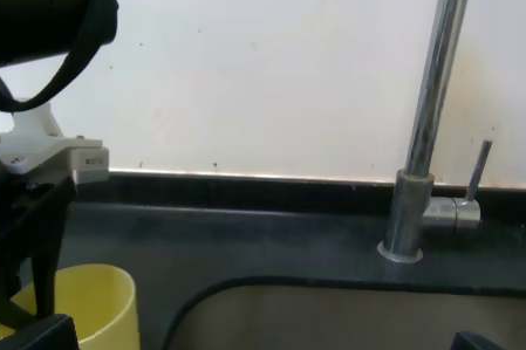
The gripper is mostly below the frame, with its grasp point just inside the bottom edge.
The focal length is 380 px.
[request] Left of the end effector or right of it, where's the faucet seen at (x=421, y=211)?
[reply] right
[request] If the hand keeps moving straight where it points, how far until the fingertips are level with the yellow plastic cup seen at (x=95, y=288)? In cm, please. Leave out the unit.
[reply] 14
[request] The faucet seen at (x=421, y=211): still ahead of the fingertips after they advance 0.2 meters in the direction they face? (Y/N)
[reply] Y.
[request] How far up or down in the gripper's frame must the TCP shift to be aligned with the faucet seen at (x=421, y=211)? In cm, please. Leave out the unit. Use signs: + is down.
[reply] 11
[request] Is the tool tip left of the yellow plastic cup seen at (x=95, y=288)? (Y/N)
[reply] N.
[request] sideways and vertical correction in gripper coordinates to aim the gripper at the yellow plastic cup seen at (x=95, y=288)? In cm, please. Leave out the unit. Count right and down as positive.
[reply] (-12, 10)
